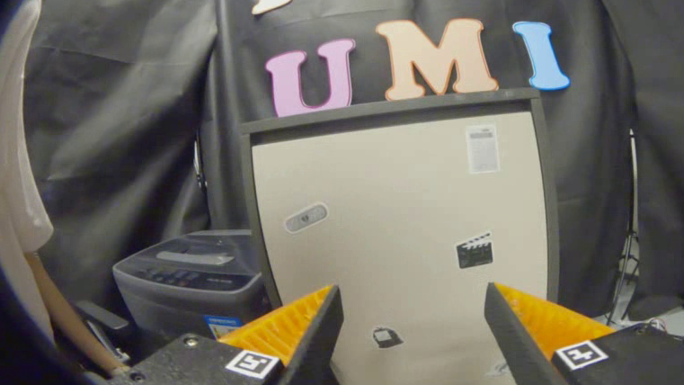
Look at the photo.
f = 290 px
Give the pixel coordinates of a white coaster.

I'd need a view that shows the white coaster, and this one doesn't.

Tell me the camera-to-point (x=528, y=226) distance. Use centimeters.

23.8 cm

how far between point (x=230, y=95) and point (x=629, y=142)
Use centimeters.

129.0 cm

